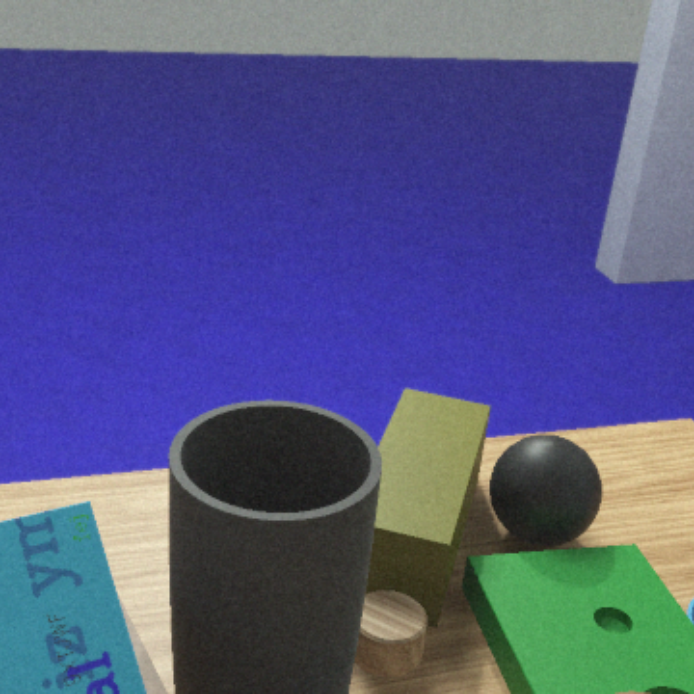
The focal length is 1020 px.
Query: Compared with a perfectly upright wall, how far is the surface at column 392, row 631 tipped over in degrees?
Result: approx. 88 deg
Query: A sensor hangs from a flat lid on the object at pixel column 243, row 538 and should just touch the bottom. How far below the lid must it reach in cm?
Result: approx. 11 cm
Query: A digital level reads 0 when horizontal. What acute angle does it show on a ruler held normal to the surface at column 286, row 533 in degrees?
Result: approx. 0 deg
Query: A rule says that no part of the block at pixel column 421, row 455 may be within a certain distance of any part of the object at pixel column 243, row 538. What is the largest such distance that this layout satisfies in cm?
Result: approx. 3 cm
